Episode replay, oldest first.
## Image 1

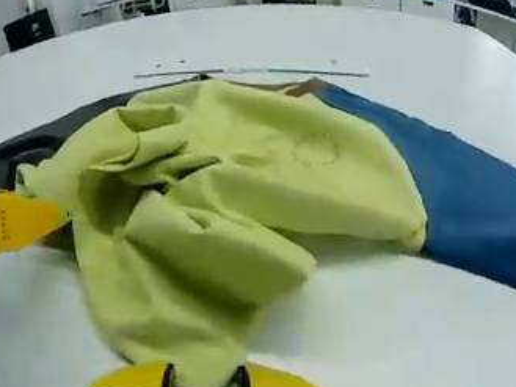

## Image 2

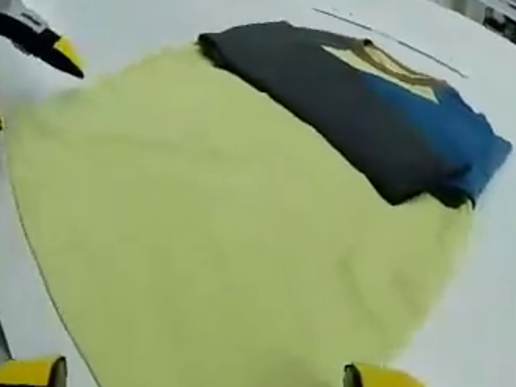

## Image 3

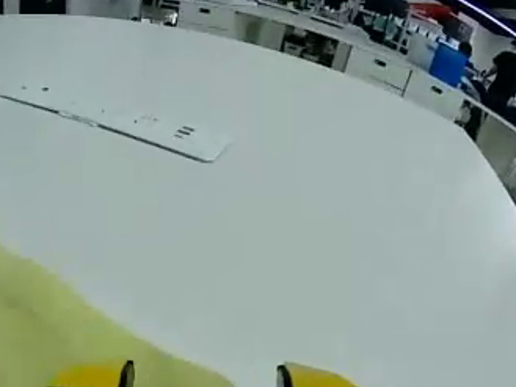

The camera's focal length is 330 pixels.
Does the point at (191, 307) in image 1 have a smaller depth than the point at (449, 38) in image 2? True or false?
True.
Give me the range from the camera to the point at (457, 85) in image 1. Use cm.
34.3 cm.
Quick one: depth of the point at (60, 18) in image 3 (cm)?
75.5 cm.
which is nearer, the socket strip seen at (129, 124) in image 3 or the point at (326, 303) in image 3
The point at (326, 303) in image 3.
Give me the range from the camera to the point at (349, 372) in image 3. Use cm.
15.7 cm.
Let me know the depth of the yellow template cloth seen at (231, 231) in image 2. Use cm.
18.6 cm.
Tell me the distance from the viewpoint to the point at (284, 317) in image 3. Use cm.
17.6 cm.
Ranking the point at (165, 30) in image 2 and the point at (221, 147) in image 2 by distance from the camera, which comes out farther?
The point at (165, 30) in image 2.
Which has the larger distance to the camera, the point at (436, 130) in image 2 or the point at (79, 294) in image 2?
The point at (436, 130) in image 2.
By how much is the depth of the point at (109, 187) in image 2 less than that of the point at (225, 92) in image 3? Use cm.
21.8 cm.
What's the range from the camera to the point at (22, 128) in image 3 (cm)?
25.7 cm.
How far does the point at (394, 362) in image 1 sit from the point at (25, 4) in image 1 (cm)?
305.6 cm.
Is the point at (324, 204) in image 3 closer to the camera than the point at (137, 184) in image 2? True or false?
False.
